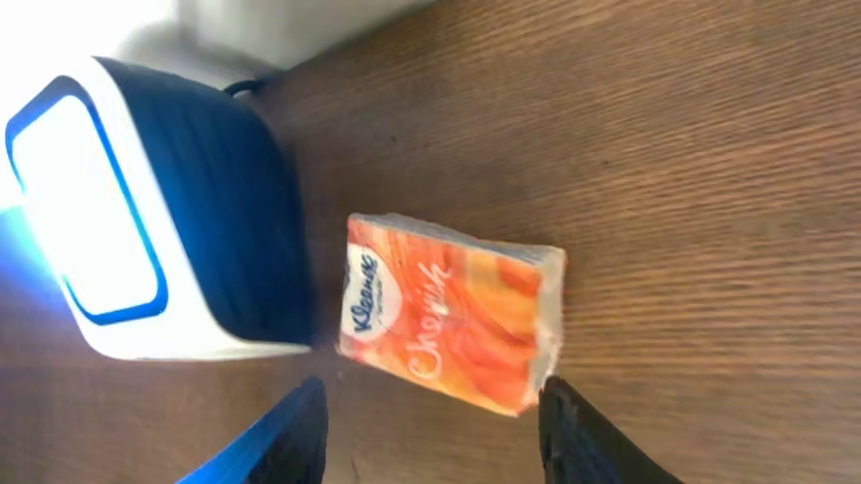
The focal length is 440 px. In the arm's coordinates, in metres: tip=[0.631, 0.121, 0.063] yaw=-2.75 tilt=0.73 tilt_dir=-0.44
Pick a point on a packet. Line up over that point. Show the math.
Packet: at (452, 308)
Going straight down, the gripper lands at: (488, 372)
Error right in the picture ≈ -0.010 m
Error up in the picture ≈ 0.018 m
Picture right, in the arm's axes = (cos(yaw), sin(yaw)) = (cos(-2.75), sin(-2.75)) = (-0.924, -0.382)
Picture up, in the arm's axes = (-sin(yaw), cos(yaw)) = (0.382, -0.924)
Move = error right × picture right + error up × picture up = -0.010 × (-0.924, -0.382) + 0.018 × (0.382, -0.924) = (0.016, -0.013) m
Target = tip + move = (0.631, 0.121) + (0.016, -0.013) = (0.647, 0.108) m
Distance to move = √(0.016² + (-0.013)²) = 0.021 m
Lined up before the move (within 0.02 m)? 0.021 ≥ 0.02, so no
